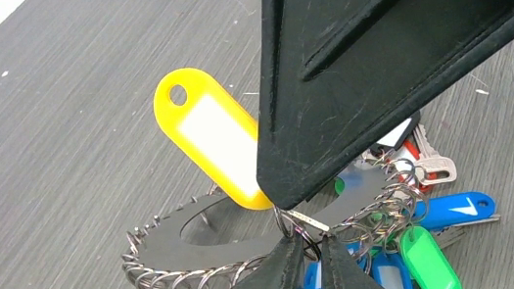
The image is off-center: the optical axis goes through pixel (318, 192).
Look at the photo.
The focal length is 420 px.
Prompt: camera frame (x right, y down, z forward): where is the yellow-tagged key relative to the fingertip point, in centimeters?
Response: (-2.9, -3.7, -2.9)

